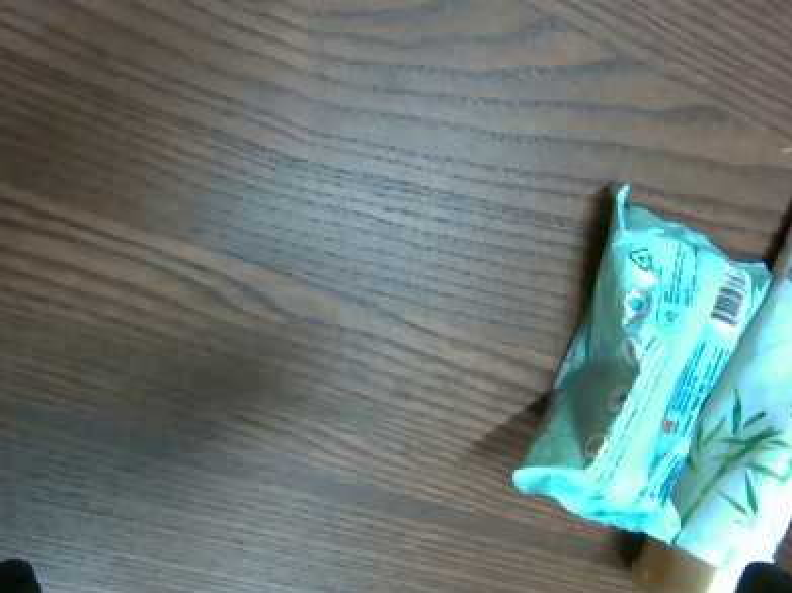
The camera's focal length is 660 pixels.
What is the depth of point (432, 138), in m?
0.241
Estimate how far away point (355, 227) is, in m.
0.242
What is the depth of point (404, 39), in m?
0.231
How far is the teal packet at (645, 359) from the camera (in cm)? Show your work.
True size ≈ 12.0 cm
Opposite edges: (583, 517), (695, 233)
Size in pixels = √((695 - 583)² + (517 - 233)²) = 305 px
Distance = focal length · true size / size in pixels = 660 · 12.0 / 305 = 26.0 cm
